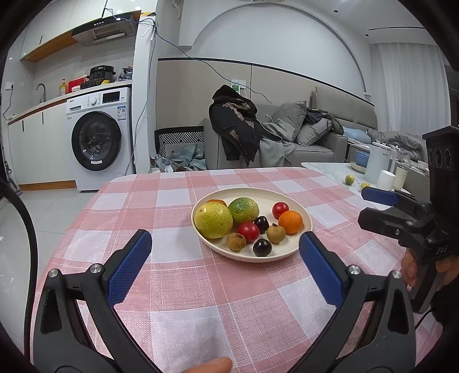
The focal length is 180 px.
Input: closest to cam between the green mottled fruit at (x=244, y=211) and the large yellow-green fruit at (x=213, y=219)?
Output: The large yellow-green fruit
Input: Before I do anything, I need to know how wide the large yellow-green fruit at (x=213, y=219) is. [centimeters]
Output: 4.7 centimeters
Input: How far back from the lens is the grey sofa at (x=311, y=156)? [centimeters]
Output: 170.3 centimeters
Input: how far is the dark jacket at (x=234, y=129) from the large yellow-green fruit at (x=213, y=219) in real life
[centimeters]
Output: 107.0 centimeters
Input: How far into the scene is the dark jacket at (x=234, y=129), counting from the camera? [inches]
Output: 47.1 inches
